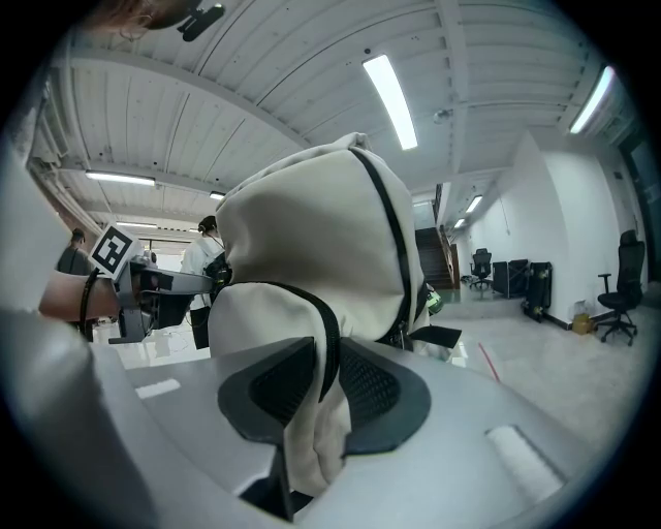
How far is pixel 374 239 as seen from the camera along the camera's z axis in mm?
103

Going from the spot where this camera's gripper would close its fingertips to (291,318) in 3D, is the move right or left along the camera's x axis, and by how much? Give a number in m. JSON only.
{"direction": "left", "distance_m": 0.023}

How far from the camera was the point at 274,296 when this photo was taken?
139 millimetres

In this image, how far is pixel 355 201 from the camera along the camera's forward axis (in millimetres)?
95

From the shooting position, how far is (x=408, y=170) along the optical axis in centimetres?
260.4

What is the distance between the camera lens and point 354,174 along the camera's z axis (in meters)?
0.091

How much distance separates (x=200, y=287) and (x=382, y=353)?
0.789 feet

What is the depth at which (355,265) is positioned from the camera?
121mm

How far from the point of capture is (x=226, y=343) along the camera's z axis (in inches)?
5.84

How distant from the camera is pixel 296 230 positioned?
0.423 feet

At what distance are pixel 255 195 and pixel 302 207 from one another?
59 mm

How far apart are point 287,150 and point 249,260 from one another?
2535 millimetres

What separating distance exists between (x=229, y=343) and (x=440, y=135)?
3033 millimetres

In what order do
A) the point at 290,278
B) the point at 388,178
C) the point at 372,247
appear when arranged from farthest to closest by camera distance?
1. the point at 290,278
2. the point at 372,247
3. the point at 388,178

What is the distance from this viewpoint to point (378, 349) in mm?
79

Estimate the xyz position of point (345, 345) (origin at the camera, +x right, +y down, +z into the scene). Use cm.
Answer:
(1.1, 5.3, 9.2)

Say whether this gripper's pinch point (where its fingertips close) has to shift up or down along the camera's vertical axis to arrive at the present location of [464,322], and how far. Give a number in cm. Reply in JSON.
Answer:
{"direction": "down", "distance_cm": 98.7}

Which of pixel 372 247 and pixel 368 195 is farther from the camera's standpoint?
pixel 372 247

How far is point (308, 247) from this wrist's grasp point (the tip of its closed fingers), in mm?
71

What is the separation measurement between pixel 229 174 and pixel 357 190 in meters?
3.195

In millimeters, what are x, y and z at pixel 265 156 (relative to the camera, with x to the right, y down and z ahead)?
(-970, -1654, 2059)

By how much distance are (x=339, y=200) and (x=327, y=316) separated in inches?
3.14

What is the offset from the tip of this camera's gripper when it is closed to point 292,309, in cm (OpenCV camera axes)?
(-2.2, -1.4, 1.6)

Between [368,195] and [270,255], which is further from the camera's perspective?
[270,255]

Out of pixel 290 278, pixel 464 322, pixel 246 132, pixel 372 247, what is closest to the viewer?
pixel 372 247

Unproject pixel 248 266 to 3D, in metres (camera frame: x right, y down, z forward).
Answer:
(-0.096, 0.005, 0.175)
